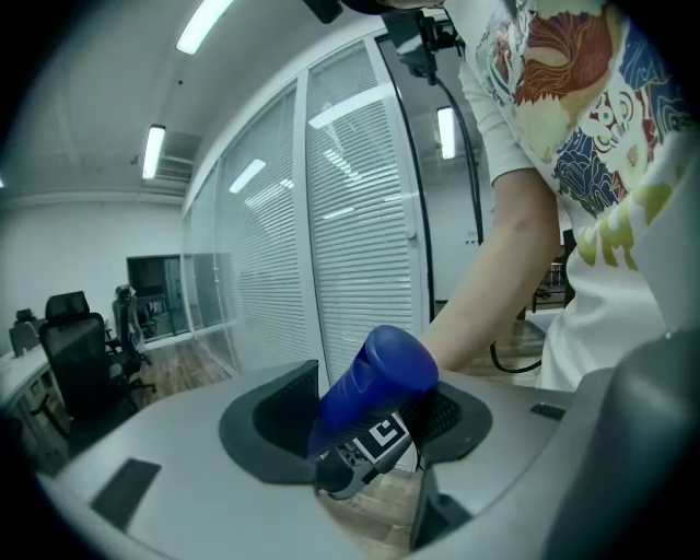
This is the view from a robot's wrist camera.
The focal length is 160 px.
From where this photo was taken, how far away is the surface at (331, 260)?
69 centimeters
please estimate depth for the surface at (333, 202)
66 centimeters
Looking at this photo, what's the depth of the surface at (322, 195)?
68 centimeters
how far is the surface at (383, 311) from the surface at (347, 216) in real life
40 centimeters
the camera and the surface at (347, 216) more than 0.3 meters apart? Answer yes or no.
yes
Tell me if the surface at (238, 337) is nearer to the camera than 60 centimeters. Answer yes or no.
no
